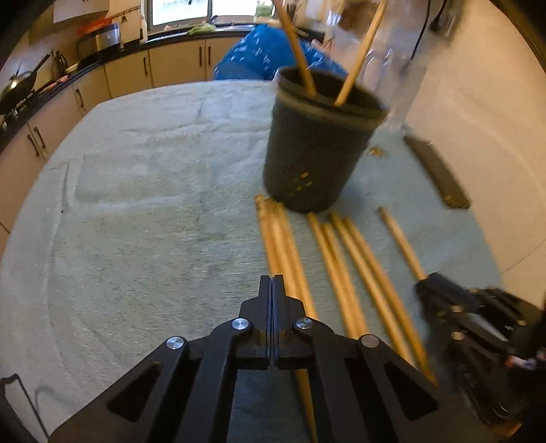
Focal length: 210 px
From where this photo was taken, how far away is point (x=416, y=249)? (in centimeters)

19.7 cm

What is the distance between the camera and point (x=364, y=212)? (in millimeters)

214 mm

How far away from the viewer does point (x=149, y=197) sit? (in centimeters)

18.9 cm

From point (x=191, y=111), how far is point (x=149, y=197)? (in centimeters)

19.4 cm

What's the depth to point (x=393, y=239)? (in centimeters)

19.9 cm

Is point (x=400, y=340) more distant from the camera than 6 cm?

yes

